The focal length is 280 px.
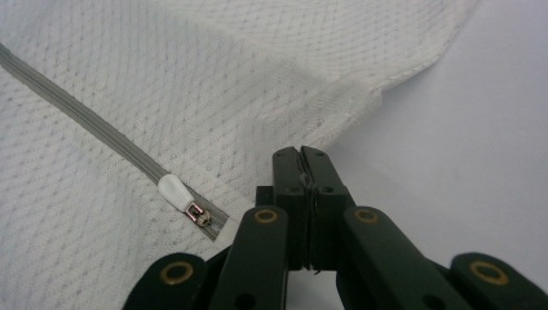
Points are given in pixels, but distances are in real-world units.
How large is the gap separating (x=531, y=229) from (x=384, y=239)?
12.4cm

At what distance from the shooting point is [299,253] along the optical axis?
0.260 feet

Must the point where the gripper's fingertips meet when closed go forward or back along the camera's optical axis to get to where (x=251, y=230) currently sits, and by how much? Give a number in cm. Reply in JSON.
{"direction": "back", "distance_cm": 4.7}

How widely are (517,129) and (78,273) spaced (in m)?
0.223

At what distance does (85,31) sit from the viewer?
18.3 cm

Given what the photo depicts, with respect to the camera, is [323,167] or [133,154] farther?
[133,154]

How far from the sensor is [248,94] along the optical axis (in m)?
0.154

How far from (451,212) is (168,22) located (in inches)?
7.49

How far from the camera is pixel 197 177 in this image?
0.440 ft

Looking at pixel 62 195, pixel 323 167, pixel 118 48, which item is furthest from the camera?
pixel 118 48

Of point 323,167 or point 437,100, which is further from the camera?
point 437,100

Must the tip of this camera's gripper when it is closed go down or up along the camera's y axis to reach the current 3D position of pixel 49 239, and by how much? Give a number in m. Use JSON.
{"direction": "down", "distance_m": 0.030}

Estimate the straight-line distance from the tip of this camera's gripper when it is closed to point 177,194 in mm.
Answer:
54

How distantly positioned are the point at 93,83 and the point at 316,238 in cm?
16.5

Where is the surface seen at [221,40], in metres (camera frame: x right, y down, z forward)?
(-0.030, -0.067, 0.165)

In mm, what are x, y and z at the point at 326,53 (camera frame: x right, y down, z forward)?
(33, -64, 176)

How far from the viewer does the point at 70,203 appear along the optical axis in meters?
0.131

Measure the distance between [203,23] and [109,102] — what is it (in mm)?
73

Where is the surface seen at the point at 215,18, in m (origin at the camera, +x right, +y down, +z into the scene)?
(-0.037, -0.087, 0.180)

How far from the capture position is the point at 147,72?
0.168 metres

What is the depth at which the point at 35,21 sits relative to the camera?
18.8cm

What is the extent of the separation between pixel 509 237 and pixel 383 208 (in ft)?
0.196

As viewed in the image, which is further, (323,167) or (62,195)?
(62,195)

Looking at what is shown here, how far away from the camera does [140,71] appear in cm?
16.8

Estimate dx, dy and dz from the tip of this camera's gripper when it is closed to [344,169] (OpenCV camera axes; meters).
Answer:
(0.028, 0.001, 0.035)

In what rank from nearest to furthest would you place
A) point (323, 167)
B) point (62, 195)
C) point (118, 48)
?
point (323, 167), point (62, 195), point (118, 48)

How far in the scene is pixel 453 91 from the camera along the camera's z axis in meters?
0.163
